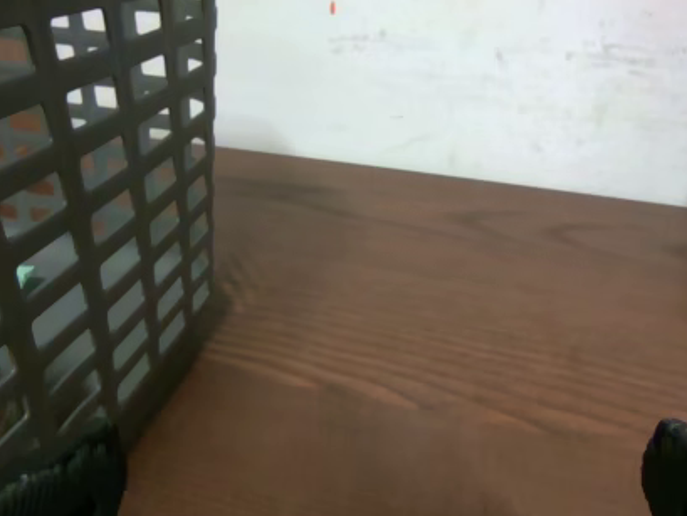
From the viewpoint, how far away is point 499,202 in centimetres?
56.1

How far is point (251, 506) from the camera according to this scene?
27.2cm

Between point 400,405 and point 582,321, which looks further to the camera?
point 582,321

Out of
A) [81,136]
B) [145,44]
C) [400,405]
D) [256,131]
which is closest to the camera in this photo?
[81,136]

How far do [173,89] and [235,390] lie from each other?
182mm

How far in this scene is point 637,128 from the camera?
53.8 centimetres

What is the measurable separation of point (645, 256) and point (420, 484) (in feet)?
1.053

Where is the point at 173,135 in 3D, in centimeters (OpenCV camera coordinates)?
(-7.7, -5.6, 25.4)

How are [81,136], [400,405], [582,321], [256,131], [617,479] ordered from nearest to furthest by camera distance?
[81,136], [617,479], [400,405], [582,321], [256,131]

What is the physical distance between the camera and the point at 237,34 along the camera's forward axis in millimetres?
613

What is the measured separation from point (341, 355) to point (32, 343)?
0.671 feet

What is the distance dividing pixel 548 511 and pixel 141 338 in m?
0.222

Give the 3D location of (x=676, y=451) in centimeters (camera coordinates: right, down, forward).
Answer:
(5.2, 3.1, 8.2)

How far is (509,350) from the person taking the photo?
36.7 cm

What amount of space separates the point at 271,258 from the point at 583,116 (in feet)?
1.156

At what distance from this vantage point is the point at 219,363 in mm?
358

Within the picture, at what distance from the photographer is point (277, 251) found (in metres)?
0.477

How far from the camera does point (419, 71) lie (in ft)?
1.888

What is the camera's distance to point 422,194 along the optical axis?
1.888 feet

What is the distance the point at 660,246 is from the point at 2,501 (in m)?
0.539

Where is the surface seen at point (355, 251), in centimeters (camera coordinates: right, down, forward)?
(1.1, -0.6, 47.8)

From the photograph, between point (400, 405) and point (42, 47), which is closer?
point (42, 47)

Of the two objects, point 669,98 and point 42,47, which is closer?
point 42,47
